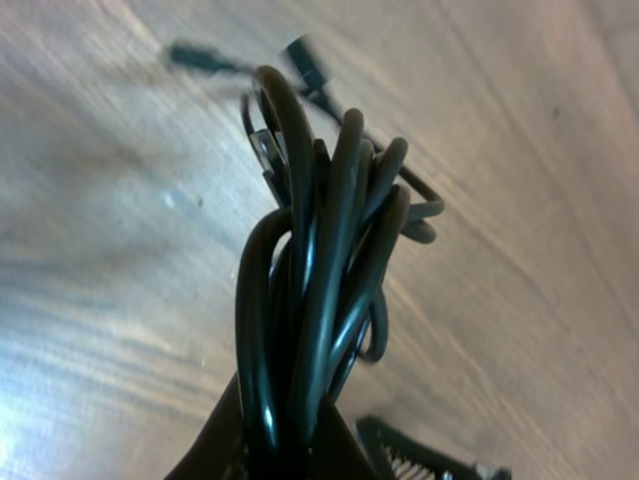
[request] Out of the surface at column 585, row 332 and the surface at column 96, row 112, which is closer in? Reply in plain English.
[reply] When the surface at column 585, row 332 and the surface at column 96, row 112 are compared by distance to the camera, the closer is the surface at column 96, row 112.
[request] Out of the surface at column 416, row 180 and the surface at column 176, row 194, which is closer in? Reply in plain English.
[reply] When the surface at column 416, row 180 and the surface at column 176, row 194 are compared by distance to the camera, the closer is the surface at column 176, row 194.
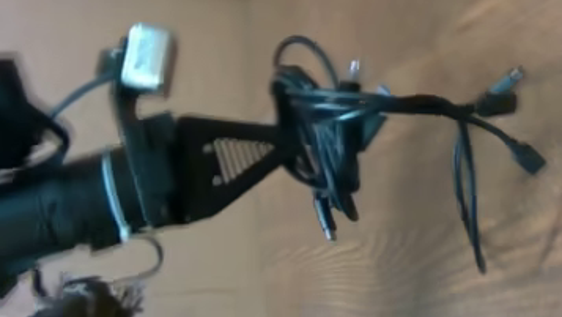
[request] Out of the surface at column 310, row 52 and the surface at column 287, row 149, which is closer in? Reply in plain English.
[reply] When the surface at column 310, row 52 and the surface at column 287, row 149 are compared by distance to the camera, the closer is the surface at column 287, row 149.
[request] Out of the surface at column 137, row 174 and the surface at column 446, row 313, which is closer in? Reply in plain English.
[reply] When the surface at column 137, row 174 and the surface at column 446, row 313 are compared by distance to the camera, the closer is the surface at column 137, row 174.
